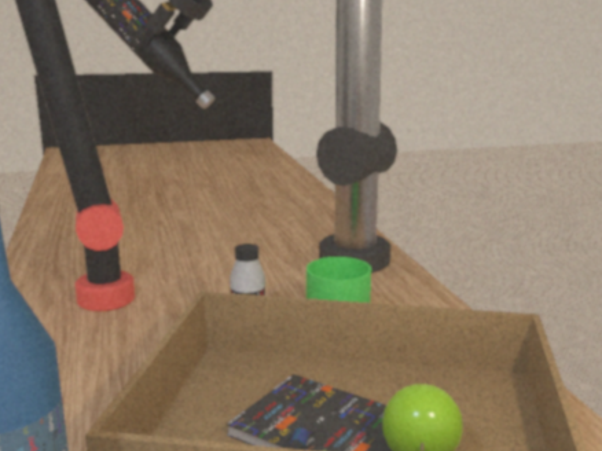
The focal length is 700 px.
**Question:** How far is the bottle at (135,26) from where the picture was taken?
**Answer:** Around 1.288 m.

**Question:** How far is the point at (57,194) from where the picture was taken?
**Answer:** Around 1.568 m.

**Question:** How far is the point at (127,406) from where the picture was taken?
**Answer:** Around 0.636 m.

